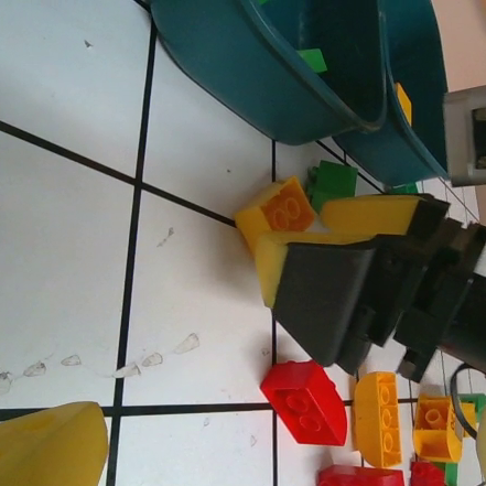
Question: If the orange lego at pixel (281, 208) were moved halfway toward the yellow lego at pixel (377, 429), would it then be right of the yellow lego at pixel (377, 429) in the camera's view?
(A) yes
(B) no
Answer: B

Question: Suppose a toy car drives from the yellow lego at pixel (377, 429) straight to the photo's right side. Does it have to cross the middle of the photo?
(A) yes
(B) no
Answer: B

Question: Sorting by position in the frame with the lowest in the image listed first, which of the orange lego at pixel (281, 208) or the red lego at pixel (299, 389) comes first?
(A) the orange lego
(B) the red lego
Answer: B

